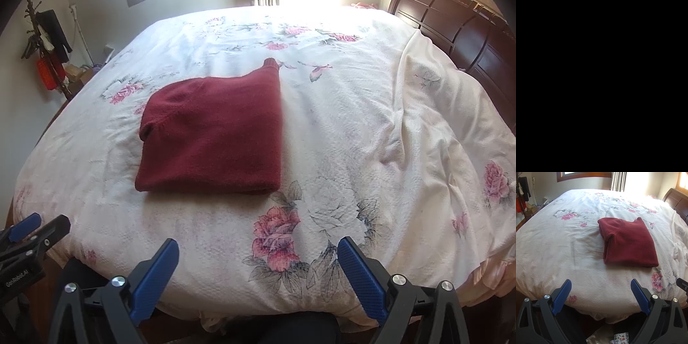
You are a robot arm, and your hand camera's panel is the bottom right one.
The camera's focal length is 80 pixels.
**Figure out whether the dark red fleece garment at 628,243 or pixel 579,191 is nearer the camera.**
The dark red fleece garment at 628,243 is in front.

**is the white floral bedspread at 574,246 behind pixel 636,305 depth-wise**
Yes.

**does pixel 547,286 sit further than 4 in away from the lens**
Yes.

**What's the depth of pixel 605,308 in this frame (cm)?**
Close to 22.1 cm.

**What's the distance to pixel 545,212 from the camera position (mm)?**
Approximately 576 mm.

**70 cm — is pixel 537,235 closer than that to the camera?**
Yes.

